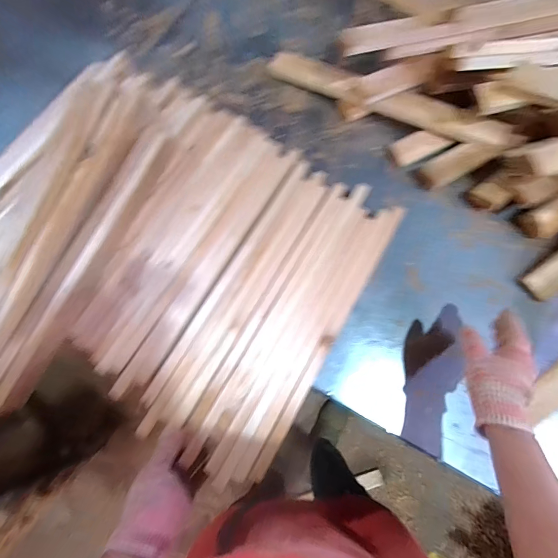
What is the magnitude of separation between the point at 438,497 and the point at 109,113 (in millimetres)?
1591

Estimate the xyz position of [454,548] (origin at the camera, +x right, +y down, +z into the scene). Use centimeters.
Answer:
(64.5, 98.7, 114.2)

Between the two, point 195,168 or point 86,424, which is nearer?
point 195,168

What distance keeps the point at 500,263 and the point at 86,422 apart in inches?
50.20

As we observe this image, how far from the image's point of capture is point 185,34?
0.746 meters

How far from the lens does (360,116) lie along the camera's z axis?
66.2cm

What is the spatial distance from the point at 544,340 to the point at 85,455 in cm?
136.3

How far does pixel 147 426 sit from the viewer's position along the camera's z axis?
0.461m

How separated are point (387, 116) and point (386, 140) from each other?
0.049 m

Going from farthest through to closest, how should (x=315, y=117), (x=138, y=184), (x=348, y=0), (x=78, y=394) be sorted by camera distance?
(x=78, y=394) → (x=348, y=0) → (x=315, y=117) → (x=138, y=184)

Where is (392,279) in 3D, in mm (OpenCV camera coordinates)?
(214, 0, 587)

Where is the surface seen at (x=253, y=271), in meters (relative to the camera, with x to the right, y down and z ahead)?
(-0.043, -0.013, 0.529)

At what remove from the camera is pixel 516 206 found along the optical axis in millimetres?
576

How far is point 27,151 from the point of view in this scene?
57.1cm

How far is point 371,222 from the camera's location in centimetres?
56.2

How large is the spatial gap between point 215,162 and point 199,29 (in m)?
0.429

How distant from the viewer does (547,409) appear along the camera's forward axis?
50.5cm

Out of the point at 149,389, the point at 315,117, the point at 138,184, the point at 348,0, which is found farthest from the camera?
the point at 348,0

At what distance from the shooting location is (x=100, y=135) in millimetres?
548

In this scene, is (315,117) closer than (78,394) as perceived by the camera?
Yes

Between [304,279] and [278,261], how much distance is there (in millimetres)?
55

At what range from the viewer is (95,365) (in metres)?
0.489
